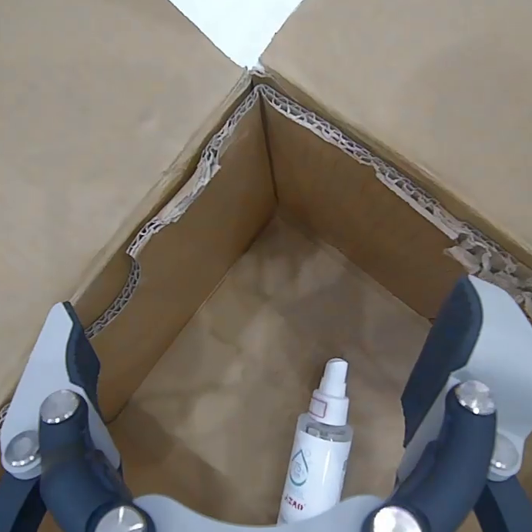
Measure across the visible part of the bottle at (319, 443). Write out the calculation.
Physical size ~ 3.7 cm
Opposite edges: (294, 438), (349, 449)
Apparent size = sqrt((349 - 294)**2 + (449 - 438)**2) = 56 px
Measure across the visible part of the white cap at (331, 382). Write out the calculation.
Physical size ~ 4.3 cm
Opposite edges: (326, 423), (334, 358)
Apparent size = sqrt((334 - 326)**2 + (423 - 358)**2) = 65 px
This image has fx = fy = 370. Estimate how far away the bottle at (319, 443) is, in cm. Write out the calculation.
Depth = focal length * physical size / apparent size = 370 * 3.7 / 56 = 24.4 cm
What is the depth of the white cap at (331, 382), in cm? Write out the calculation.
Depth = focal length * physical size / apparent size = 370 * 4.3 / 65 = 24.5 cm
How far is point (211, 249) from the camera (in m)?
0.22
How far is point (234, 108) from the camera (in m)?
0.14
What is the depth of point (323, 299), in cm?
28.5
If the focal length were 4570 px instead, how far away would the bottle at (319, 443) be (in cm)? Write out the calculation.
Depth = focal length * physical size / apparent size = 4570 * 3.7 / 56 = 301.9 cm
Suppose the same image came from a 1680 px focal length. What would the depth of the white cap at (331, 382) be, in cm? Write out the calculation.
Depth = focal length * physical size / apparent size = 1680 * 4.3 / 65 = 111.1 cm
